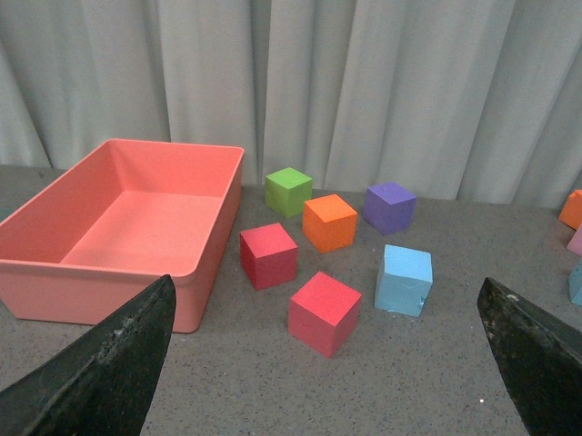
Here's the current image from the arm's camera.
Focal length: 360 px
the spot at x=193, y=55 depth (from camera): 60.7 centimetres
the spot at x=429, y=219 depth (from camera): 66.2 centimetres
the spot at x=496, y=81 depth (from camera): 62.1 centimetres
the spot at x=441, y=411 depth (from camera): 36.0 centimetres
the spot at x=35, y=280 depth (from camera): 37.8 centimetres
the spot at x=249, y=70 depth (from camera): 61.9 centimetres
